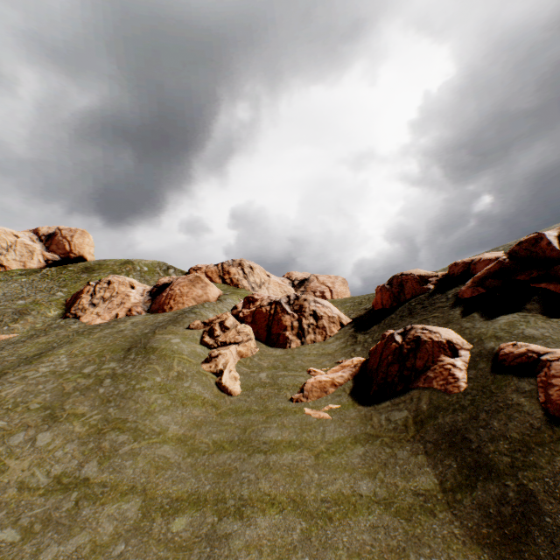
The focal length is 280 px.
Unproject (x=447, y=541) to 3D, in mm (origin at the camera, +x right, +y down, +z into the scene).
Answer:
(4437, 6916, 7414)

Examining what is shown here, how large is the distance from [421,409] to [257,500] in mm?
7727

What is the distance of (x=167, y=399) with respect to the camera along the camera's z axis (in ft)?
57.1

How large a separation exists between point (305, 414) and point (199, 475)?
6085mm

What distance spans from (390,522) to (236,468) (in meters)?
6.26

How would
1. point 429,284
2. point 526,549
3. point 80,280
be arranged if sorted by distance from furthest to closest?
point 80,280 → point 429,284 → point 526,549

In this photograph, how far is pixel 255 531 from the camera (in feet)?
28.9

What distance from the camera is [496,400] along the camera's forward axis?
420 inches

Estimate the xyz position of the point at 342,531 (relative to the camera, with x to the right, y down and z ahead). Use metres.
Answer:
(1.87, 7.52, 8.38)

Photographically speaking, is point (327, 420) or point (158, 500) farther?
point (327, 420)

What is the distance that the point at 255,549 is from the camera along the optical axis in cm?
820

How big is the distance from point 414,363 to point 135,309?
114 ft

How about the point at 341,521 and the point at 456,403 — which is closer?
the point at 341,521

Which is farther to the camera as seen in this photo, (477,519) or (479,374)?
(479,374)

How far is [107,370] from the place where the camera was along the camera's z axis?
792 inches

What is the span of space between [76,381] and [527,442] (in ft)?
79.0

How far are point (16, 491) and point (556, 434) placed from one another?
19.9 meters

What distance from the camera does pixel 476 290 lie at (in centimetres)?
1883

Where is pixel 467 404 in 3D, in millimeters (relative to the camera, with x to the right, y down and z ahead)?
(7525, 4999, 11227)

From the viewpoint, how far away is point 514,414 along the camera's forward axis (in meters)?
9.75

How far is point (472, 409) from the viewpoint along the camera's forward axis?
10.9 m

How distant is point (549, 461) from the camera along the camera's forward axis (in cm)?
788

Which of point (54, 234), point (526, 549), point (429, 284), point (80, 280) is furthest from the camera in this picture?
point (54, 234)
